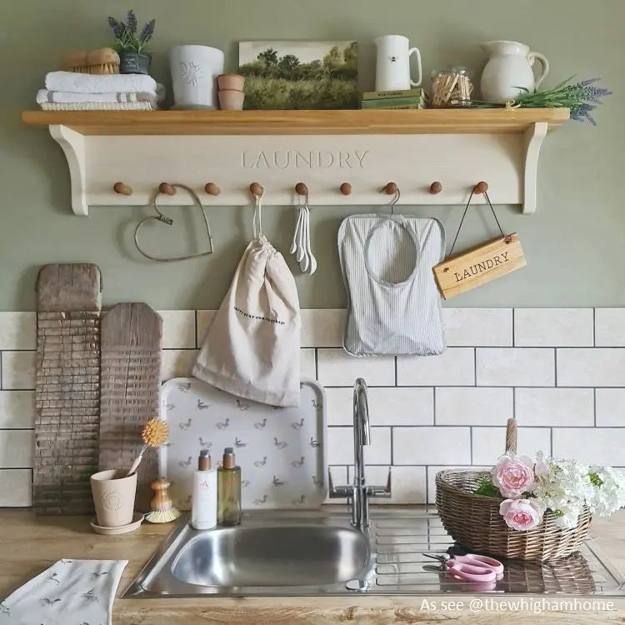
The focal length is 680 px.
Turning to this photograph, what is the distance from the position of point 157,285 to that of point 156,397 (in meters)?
0.28

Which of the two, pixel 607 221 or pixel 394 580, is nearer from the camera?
pixel 394 580

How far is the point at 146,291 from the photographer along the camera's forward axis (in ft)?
5.64

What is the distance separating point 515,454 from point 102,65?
1237 millimetres

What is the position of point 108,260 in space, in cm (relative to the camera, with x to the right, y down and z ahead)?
(-51, -13, 172)

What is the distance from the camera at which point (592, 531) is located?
4.96 feet

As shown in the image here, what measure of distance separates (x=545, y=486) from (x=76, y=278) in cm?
118

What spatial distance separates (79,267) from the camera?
1.70m

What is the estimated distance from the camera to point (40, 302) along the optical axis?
169cm

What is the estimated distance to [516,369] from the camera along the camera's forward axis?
170 cm

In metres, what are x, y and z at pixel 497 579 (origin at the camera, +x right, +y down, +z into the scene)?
(0.34, 0.49, 1.26)

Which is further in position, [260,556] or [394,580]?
[260,556]

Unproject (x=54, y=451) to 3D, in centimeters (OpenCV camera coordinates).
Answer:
(-63, 34, 168)

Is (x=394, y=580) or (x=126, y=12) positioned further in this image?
(x=126, y=12)

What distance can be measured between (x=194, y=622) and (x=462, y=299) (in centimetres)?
97

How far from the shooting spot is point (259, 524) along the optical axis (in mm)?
1604

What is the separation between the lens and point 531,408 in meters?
1.69

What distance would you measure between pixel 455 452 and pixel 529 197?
2.15 feet

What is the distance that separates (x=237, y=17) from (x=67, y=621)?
1377mm

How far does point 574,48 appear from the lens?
1.68m

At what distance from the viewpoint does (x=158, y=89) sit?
1612mm
